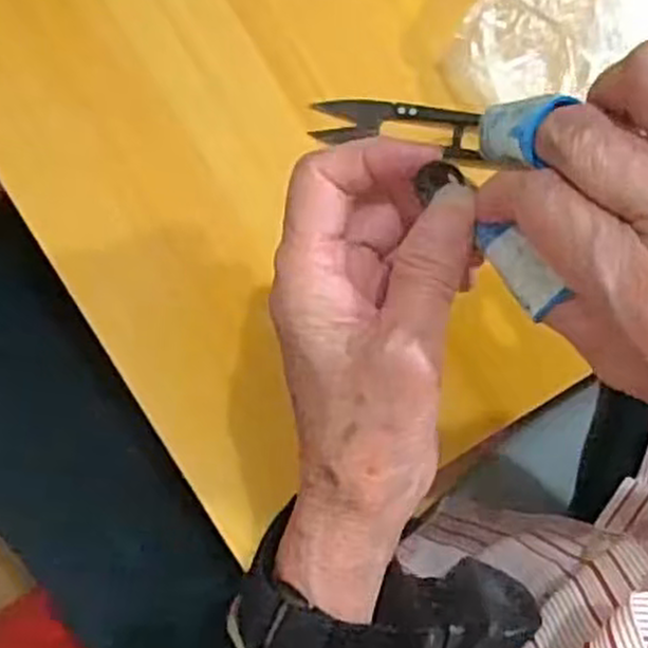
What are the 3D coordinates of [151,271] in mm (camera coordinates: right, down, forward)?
(-76, -24, 375)

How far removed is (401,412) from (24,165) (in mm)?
228

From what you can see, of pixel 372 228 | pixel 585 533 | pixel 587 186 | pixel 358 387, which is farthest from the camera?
pixel 585 533

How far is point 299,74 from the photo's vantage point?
36.5 centimetres

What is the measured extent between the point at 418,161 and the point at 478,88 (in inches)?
4.05

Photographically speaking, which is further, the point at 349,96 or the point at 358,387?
the point at 349,96

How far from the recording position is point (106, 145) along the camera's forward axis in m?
0.376

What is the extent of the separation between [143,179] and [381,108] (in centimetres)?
11.1

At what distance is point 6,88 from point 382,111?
16.7 centimetres

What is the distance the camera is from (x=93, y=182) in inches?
14.80

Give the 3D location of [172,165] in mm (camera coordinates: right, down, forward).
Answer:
(-66, -71, 373)

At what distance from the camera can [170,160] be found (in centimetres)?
37.3

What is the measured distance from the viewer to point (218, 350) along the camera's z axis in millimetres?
375

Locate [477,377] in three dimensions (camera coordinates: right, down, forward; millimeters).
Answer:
(69, 24, 356)

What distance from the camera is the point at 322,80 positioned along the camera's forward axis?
36.4 centimetres

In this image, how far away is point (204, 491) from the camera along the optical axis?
37.2 centimetres

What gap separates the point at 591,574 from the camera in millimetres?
304

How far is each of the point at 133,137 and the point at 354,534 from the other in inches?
8.41

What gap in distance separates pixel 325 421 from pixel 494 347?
0.427 ft

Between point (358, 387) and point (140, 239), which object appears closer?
point (358, 387)

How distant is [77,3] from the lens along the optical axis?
1.232ft

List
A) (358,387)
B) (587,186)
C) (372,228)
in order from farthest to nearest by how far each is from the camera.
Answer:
(372,228) > (358,387) > (587,186)
